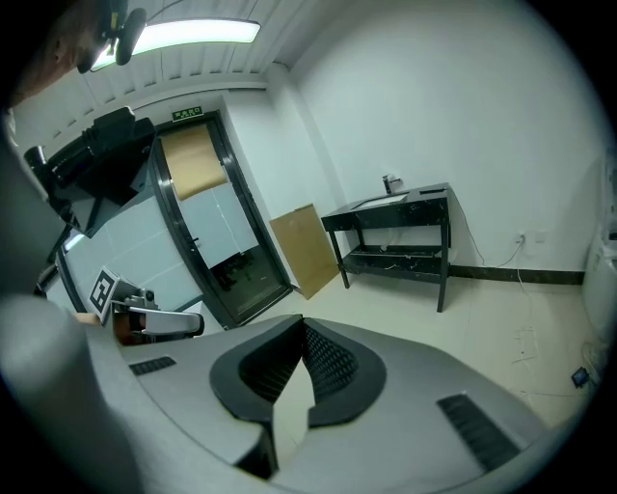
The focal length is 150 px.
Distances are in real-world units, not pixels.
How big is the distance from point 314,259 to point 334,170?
1025 mm

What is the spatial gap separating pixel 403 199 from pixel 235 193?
1.63m

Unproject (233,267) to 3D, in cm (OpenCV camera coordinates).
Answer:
(-81.1, 25.0, 155.1)

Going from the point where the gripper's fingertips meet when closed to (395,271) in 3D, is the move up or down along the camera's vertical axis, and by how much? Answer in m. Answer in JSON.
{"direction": "down", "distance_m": 0.137}

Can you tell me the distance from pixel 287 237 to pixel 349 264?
674 mm

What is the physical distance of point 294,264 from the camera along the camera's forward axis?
60.43 inches

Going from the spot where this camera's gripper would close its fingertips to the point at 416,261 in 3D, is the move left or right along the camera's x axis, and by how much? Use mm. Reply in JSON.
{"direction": "right", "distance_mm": 834}

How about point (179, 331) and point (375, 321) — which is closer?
point (179, 331)

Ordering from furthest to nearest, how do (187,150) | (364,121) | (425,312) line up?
(187,150)
(364,121)
(425,312)

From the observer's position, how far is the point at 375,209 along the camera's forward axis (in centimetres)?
86.7

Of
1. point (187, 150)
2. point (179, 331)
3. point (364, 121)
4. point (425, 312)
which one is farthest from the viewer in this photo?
point (187, 150)

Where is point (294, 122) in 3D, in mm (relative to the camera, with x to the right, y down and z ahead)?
(-115, -1346, 1301)

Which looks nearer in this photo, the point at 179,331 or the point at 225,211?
the point at 179,331

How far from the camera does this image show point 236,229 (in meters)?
1.56

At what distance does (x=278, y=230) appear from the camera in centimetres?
144.0

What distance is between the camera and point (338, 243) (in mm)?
1693

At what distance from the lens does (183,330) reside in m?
0.14

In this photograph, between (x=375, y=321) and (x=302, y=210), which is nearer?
(x=375, y=321)

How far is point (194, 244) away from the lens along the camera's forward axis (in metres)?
1.30

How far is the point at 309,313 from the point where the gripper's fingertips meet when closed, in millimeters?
1443

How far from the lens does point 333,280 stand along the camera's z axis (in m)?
1.80

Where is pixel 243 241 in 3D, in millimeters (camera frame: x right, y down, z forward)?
(-712, -47, 1606)

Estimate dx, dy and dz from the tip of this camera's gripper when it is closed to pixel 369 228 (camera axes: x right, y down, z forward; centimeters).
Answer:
(46.2, -17.7, 86.7)

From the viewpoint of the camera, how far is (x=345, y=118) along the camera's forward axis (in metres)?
1.08

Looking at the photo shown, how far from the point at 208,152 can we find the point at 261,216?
991 millimetres

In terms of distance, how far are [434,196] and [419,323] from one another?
85.3 centimetres

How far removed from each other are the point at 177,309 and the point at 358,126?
253.3cm
